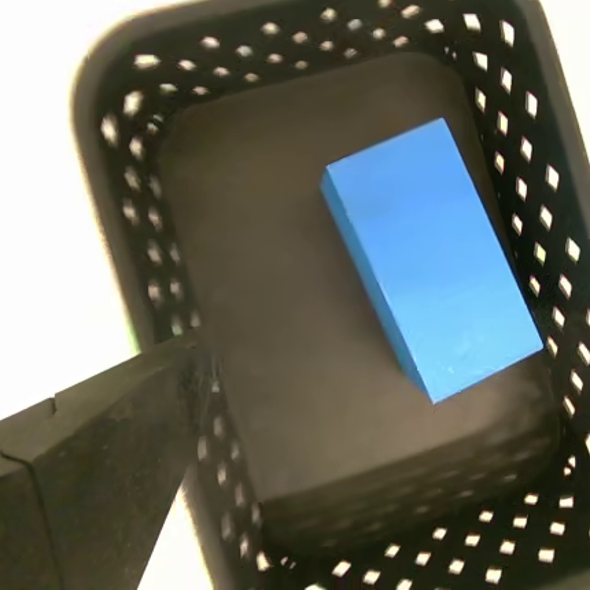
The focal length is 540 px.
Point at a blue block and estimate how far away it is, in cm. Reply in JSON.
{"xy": [401, 198], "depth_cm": 16.4}
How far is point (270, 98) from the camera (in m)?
0.200
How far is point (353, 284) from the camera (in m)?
0.203
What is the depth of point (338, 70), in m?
0.203
